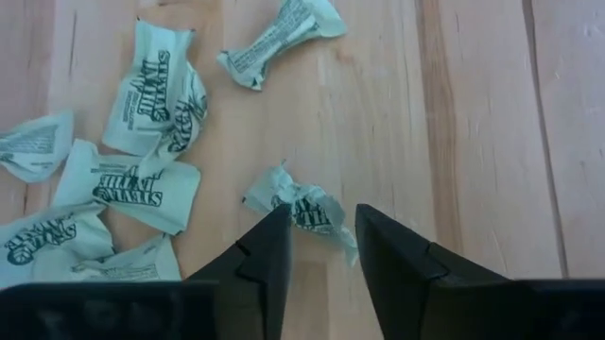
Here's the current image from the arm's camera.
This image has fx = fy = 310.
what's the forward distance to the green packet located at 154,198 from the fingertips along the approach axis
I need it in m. 0.022 m
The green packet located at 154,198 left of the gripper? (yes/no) yes
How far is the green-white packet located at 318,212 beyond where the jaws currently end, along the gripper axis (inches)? 0.4 in
